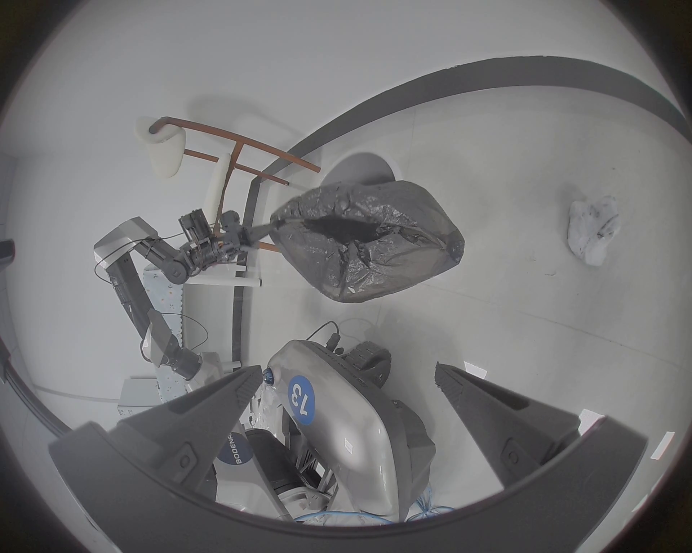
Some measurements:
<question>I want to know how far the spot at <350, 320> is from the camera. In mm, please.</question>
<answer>574 mm</answer>
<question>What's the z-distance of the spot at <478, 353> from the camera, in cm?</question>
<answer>30.4 cm</answer>
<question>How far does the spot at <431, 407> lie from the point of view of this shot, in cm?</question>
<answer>35.5 cm</answer>
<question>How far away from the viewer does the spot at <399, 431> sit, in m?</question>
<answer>0.246 m</answer>
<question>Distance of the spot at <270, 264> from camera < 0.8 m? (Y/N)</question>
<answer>N</answer>
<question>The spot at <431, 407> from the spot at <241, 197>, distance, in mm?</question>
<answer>1863 mm</answer>
